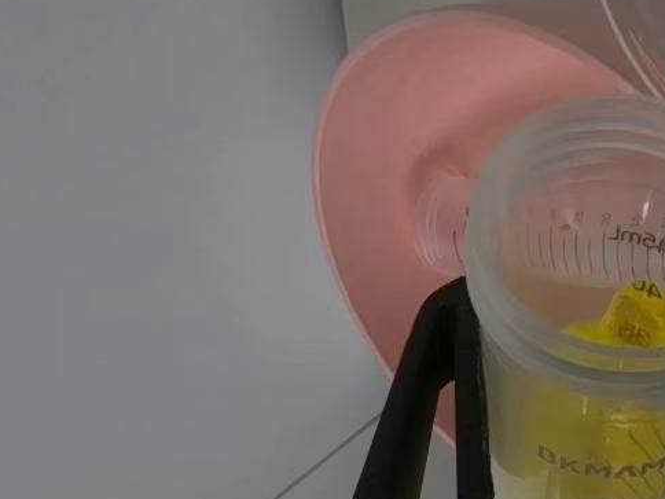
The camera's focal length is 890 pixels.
The spot at pixel (47, 417) to the spot at pixel (278, 153), how far?
(a) 7.7 cm
(b) 4.8 cm
(c) 3.0 cm
(d) 12.2 cm

(d) 12.2 cm

which is nearer, the spot at pixel (52, 61) or the spot at pixel (278, 153)
(a) the spot at pixel (52, 61)
(b) the spot at pixel (278, 153)

(a) the spot at pixel (52, 61)

What's the depth of the spot at pixel (471, 134) in this frame?
(a) 19.0 cm
(b) 58.9 cm
(c) 40.4 cm
(d) 27.7 cm

(d) 27.7 cm

If you stretched a string from the spot at pixel (221, 134) straight to the spot at pixel (73, 353), how long would it be?
(a) 5.9 cm
(b) 3.9 cm
(c) 13.5 cm
(d) 8.9 cm

(d) 8.9 cm

Estimate how far from the lens the spot at pixel (47, 417) is.
(a) 31.8 cm
(b) 47.2 cm

(a) 31.8 cm

Estimate, in the real 3D scene, the distance from the spot at pixel (52, 61) to the spot at pixel (471, 134).
(a) 12.1 cm
(b) 7.4 cm
(c) 19.7 cm

(a) 12.1 cm

